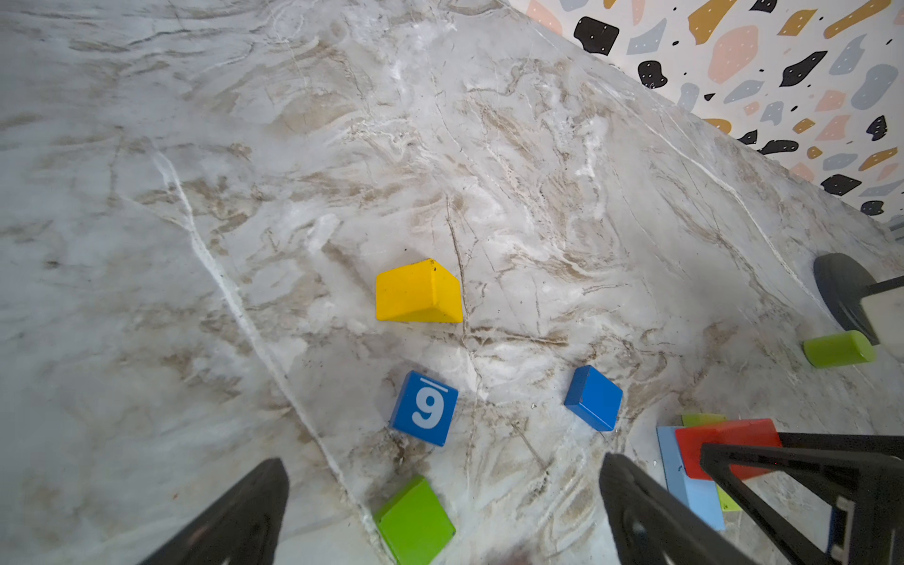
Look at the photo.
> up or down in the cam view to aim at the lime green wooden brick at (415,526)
down
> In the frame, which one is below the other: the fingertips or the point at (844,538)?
the point at (844,538)
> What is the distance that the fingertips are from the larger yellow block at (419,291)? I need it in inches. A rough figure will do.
4
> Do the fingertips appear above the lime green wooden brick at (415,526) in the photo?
yes
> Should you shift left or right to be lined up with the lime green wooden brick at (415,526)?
left
